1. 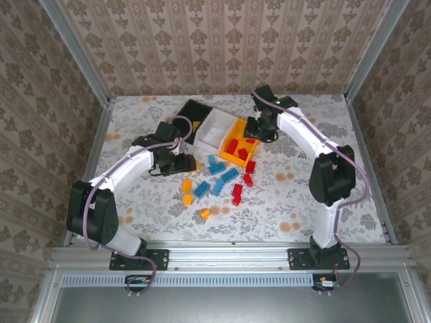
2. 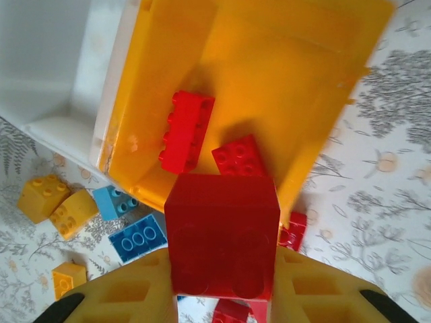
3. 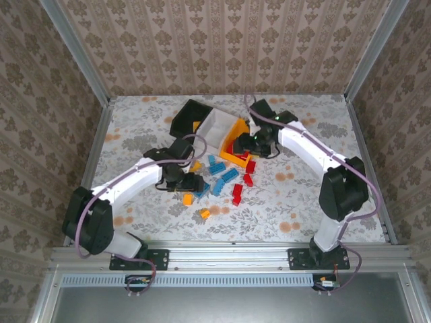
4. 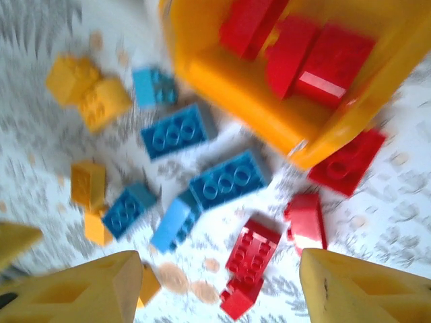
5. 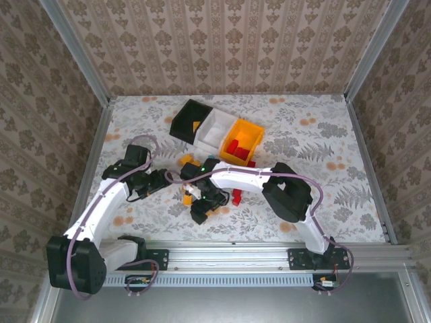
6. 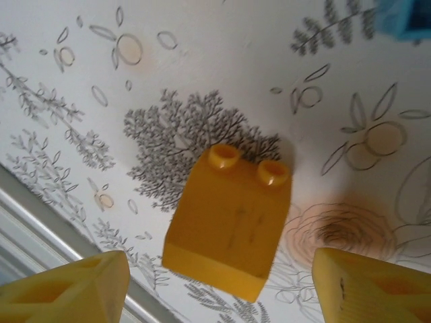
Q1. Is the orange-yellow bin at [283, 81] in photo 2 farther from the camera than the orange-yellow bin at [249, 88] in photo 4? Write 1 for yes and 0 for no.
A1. 1

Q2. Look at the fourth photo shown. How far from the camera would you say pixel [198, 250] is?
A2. approximately 10.7 inches

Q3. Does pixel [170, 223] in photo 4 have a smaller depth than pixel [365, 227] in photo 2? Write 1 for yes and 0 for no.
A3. 0

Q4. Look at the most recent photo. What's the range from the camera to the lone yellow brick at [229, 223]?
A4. approximately 3.0 inches

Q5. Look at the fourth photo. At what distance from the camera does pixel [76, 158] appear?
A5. approximately 12.4 inches

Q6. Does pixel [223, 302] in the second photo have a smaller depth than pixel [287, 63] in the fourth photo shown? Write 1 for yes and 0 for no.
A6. 0

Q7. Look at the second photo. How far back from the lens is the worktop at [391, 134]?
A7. approximately 7.3 inches

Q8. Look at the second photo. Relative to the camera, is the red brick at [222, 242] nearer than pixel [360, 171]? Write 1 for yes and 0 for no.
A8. 1

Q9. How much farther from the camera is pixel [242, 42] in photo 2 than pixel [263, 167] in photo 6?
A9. 4.8 inches

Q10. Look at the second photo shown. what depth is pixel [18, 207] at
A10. approximately 11.2 inches

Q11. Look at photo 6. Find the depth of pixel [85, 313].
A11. approximately 2.6 inches

